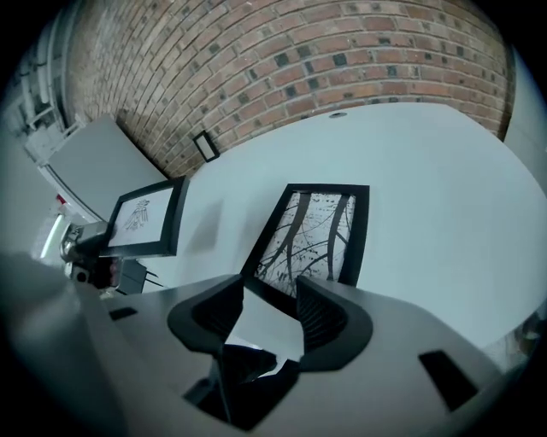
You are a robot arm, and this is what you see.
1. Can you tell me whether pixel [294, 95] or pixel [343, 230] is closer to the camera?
Pixel [343, 230]
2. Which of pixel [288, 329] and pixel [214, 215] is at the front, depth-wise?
Pixel [288, 329]
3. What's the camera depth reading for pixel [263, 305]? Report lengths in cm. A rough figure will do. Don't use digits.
Twelve centimetres
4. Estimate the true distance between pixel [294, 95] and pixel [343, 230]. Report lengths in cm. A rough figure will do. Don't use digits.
Fifty-one centimetres
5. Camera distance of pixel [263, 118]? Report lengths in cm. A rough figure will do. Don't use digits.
Forty-six centimetres
